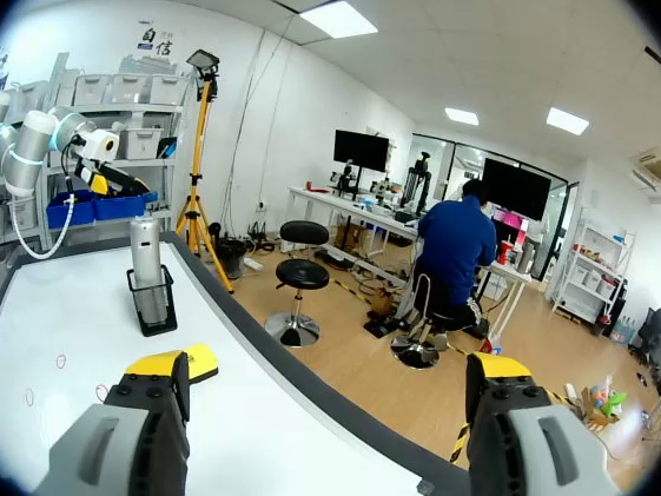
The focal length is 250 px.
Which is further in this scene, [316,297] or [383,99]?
[383,99]

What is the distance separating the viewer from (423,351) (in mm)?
1536

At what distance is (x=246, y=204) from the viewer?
2.859 meters

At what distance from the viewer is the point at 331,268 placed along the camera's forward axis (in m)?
2.742

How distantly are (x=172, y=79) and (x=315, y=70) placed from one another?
2.202m

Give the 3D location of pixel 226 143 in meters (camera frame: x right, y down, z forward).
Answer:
(-1.128, -1.147, 2.374)

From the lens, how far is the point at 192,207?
1.732m

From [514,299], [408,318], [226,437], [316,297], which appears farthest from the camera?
[316,297]

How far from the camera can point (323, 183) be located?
3746 mm

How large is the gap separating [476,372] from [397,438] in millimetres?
291

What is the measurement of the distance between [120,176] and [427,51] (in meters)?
3.036

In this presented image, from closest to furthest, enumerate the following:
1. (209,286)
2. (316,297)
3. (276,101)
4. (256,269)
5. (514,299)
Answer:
(209,286)
(514,299)
(316,297)
(256,269)
(276,101)

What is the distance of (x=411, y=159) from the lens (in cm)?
569.0

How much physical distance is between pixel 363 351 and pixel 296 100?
2.977 m

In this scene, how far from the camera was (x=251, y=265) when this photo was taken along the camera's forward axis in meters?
2.269

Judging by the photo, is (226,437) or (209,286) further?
(209,286)

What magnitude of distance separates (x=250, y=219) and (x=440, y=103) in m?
3.673

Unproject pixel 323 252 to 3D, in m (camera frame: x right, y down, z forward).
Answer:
(-0.088, 0.058, 3.076)

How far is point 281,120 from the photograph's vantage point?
2.778 metres

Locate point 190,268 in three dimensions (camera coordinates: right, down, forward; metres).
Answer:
(-0.367, 0.052, 0.576)

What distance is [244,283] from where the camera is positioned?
6.688ft

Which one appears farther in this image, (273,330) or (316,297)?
(316,297)

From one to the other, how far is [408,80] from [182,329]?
401.2 cm
